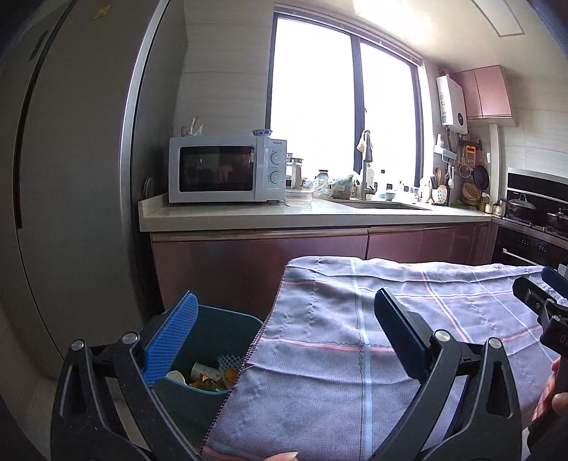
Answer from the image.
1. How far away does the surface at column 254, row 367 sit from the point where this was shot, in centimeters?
19.2 cm
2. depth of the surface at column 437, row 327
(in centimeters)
24.5 cm
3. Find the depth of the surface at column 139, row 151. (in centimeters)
51.8 cm
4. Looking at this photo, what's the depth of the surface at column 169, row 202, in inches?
28.5 in
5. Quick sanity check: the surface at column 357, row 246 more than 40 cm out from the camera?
yes
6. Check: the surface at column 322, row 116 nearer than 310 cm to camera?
yes
